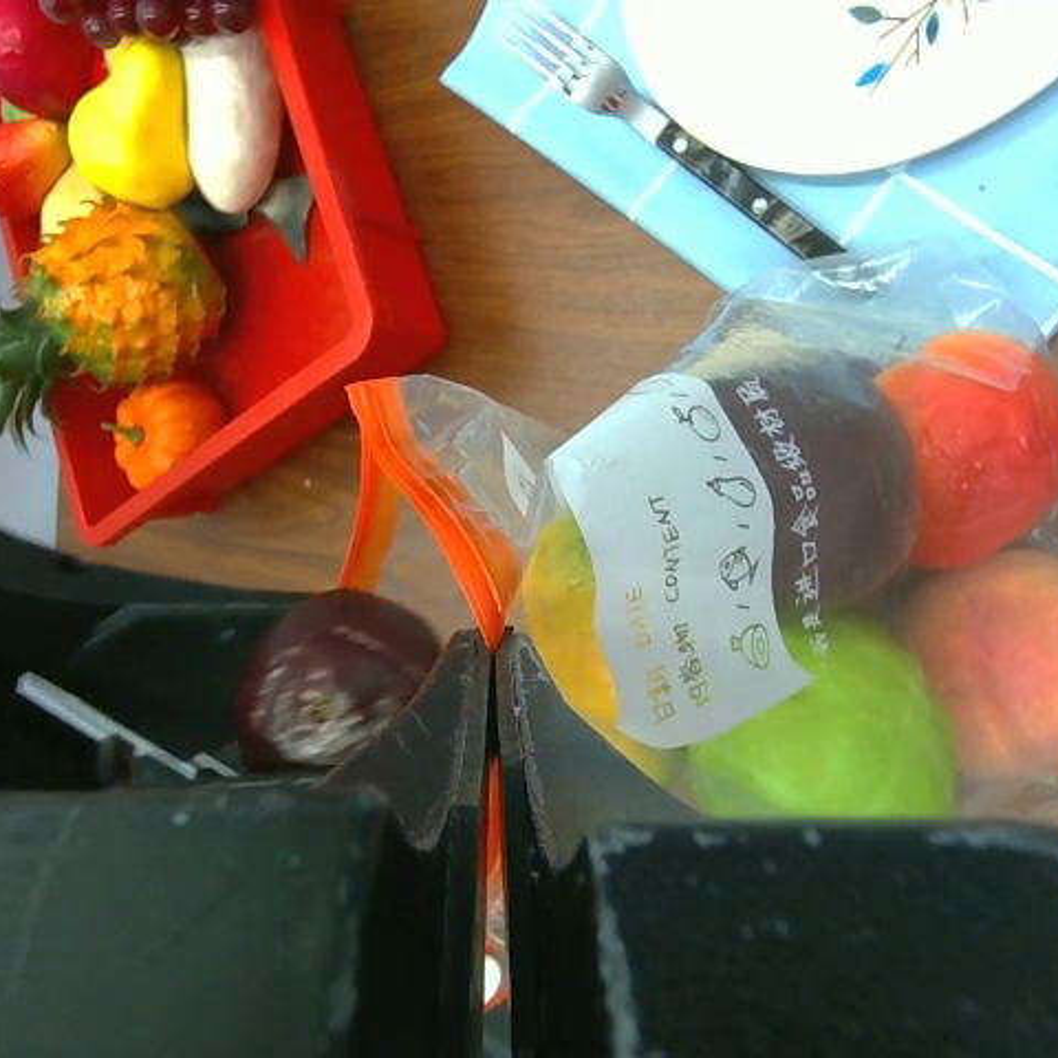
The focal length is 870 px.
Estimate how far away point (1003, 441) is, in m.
0.239
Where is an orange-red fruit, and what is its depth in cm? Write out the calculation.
Pixel: (981, 402)
Edge pixels: (961, 331), (1003, 545)
Size in the image = √((1003 − 961)² + (545 − 331)²) = 218 px
Actual size ≈ 6.5 cm
Depth = focal length × actual size ÷ size in the image = 870 × 6.5 ÷ 218 = 25.9 cm
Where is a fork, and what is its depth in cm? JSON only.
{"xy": [589, 78], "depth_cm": 39.5}
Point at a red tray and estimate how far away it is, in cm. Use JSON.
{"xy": [281, 347], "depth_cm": 53.6}
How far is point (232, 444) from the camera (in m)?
0.456
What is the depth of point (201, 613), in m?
0.208
